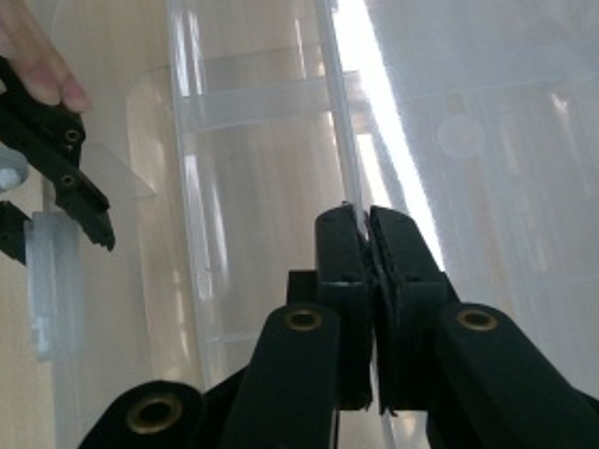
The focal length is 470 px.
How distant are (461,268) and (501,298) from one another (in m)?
0.022

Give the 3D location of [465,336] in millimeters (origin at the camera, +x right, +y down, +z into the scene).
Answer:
(24, 16, 67)

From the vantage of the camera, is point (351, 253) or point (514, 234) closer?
point (351, 253)

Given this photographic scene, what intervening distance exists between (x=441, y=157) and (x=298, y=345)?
0.154m

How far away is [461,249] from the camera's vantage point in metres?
0.195

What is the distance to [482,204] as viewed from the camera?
7.80 inches

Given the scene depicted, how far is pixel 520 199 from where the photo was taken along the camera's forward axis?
0.200 meters

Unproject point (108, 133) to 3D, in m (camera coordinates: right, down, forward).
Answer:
(-0.130, -0.062, 0.321)

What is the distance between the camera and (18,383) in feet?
0.968

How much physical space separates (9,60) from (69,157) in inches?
2.03

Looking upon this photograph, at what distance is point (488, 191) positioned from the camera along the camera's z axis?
0.199m

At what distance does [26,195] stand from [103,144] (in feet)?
0.202

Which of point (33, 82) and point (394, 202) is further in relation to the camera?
point (394, 202)

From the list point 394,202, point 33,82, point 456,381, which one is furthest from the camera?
point 394,202

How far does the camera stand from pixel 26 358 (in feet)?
0.977

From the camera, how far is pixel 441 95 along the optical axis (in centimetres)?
20.2

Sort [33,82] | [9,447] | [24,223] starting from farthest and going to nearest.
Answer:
1. [9,447]
2. [24,223]
3. [33,82]

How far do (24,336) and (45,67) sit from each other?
20.0 cm

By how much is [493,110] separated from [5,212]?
22.3 cm

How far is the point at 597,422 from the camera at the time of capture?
5.1 centimetres

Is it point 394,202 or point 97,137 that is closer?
point 394,202

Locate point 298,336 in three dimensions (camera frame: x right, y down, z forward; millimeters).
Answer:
(0, 16, 68)

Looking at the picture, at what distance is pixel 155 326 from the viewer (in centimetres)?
29.9
